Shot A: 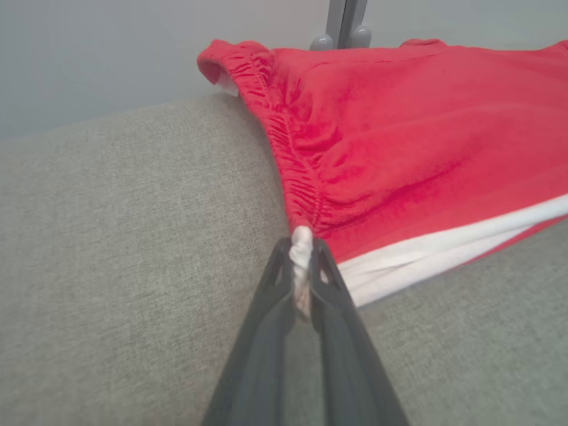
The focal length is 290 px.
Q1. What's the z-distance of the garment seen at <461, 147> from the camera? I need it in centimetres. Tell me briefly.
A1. Close to 14.4 cm.

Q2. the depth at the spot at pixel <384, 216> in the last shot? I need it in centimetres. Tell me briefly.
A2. The spot at pixel <384, 216> in the last shot sits about 12.7 cm away.

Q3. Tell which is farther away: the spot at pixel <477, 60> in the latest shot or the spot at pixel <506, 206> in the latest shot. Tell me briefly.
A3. The spot at pixel <477, 60> in the latest shot lies farther out.

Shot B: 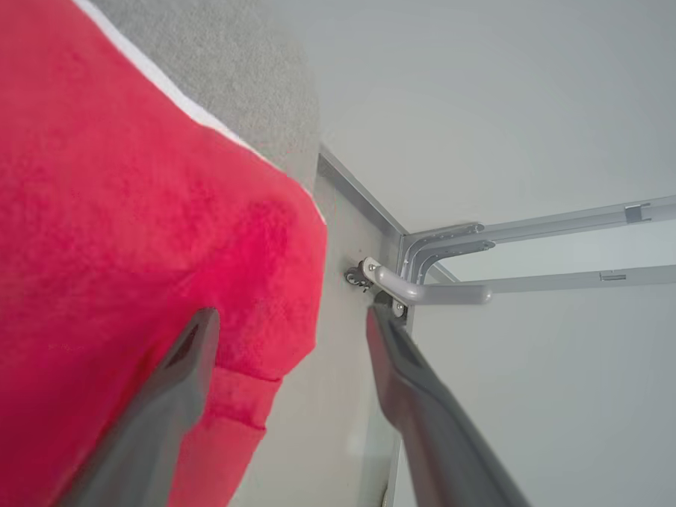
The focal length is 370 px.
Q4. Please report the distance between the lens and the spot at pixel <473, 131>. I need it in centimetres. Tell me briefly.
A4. Somewhere near 52.4 cm.

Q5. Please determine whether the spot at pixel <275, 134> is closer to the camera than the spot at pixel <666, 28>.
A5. Yes.

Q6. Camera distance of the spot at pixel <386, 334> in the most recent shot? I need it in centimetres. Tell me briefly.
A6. Its depth is about 9.0 cm.

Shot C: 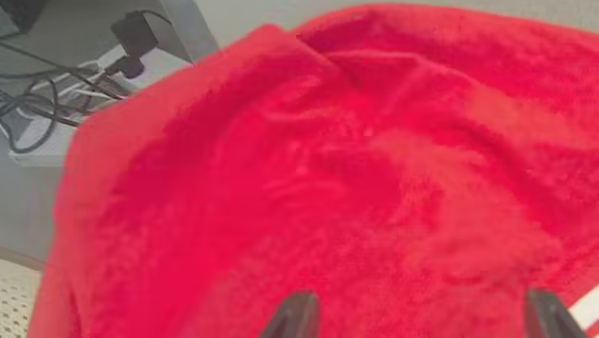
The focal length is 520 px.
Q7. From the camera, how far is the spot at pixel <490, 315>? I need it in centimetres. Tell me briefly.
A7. It's 12.3 cm away.

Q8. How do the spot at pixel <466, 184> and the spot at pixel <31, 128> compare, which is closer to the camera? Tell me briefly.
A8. The spot at pixel <466, 184>, by the look of it.

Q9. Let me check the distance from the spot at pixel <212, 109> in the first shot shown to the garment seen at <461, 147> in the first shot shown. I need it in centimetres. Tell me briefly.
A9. Roughly 13.8 cm in a straight line.

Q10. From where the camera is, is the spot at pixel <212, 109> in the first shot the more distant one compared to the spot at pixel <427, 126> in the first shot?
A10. Yes.

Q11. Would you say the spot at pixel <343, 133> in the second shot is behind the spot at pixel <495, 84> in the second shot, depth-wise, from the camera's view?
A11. Yes.

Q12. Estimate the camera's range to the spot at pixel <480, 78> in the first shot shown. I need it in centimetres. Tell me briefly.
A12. 17.7 cm or so.

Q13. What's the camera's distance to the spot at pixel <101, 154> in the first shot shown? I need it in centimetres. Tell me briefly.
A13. Approximately 14.9 cm.

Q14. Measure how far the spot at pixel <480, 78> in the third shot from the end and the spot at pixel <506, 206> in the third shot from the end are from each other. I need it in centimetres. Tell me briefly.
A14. 9.6 cm or so.

